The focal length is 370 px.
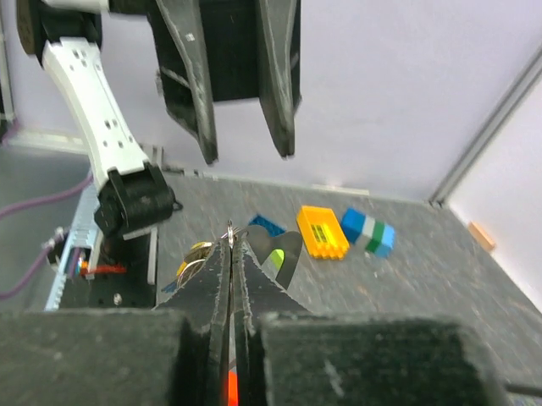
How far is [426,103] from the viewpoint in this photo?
2.677ft

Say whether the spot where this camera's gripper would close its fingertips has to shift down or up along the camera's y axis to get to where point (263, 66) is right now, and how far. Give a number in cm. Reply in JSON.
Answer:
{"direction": "up", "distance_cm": 7.8}

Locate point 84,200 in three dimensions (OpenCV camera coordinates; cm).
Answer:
(-30.5, -0.3, 57.2)

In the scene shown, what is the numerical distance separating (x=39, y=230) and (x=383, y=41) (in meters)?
0.679

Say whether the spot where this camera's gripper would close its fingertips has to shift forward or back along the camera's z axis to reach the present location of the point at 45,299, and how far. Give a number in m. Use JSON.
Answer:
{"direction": "forward", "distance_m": 0.276}

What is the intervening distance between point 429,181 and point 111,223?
808mm

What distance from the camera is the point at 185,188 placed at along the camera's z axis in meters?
0.686

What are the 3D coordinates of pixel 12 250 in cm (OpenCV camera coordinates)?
(-34.8, 6.5, 45.8)

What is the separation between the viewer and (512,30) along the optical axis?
748 millimetres

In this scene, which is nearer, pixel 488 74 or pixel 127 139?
pixel 127 139

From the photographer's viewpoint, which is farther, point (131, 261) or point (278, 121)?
point (131, 261)

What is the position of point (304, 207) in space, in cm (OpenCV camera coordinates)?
(6.1, 0.9, 69.6)

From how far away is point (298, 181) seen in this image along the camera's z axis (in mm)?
885

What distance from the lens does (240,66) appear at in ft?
0.655

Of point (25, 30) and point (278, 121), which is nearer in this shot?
point (278, 121)

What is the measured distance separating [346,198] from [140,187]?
1.703 feet

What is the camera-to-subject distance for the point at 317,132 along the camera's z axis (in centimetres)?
81.1

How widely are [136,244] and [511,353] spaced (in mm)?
600

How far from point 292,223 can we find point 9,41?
57.9cm

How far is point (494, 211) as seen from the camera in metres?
0.860

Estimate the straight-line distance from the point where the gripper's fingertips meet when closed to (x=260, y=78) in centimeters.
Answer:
9.0

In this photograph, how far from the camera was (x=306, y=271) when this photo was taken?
1.998 ft

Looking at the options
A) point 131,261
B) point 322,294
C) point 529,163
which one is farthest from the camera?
point 529,163

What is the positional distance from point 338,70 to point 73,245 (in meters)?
0.573

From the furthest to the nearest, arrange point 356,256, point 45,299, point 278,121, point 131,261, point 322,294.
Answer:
point 356,256
point 322,294
point 131,261
point 45,299
point 278,121

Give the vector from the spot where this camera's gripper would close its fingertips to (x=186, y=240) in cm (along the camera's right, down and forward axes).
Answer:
(-12.0, 4.3, 42.9)

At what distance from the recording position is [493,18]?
0.724m
